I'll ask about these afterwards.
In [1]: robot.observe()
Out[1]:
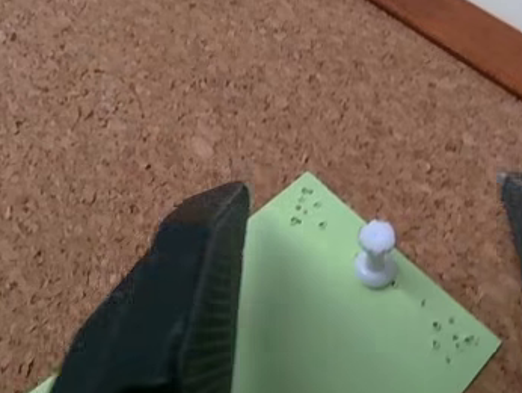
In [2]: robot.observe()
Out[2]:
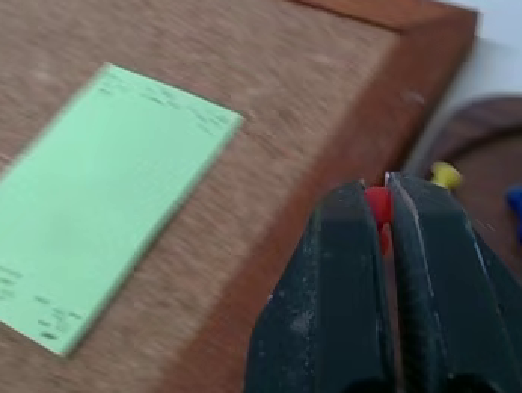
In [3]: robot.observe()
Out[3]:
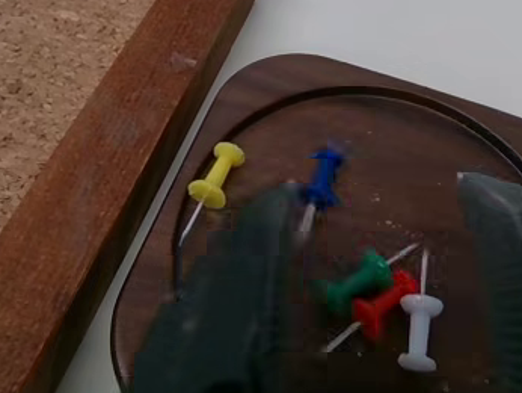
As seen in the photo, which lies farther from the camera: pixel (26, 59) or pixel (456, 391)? pixel (26, 59)
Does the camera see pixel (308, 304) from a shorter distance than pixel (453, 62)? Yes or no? yes
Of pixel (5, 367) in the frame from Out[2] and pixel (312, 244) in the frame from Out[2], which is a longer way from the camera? pixel (5, 367) in the frame from Out[2]
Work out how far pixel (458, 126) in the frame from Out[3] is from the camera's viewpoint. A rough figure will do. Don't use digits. fourteen centimetres
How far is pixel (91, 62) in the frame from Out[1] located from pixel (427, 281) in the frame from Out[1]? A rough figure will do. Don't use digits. ten centimetres
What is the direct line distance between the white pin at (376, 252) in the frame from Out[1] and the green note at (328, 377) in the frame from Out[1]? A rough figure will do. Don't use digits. two centimetres
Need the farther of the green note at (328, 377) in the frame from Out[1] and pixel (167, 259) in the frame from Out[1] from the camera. the green note at (328, 377) in the frame from Out[1]
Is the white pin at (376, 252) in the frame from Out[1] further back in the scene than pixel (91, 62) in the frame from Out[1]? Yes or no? no
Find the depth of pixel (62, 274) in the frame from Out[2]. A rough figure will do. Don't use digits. fifteen centimetres
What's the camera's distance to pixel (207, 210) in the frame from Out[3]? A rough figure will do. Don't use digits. twelve centimetres
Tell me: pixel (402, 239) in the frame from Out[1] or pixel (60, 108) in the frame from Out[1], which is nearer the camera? pixel (402, 239) in the frame from Out[1]
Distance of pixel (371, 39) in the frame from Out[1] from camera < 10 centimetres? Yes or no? no
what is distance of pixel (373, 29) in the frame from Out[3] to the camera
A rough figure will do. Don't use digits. seventeen centimetres
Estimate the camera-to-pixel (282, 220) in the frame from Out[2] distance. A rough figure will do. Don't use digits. fifteen centimetres
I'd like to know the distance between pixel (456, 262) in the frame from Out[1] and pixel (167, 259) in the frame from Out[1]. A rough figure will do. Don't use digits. six centimetres
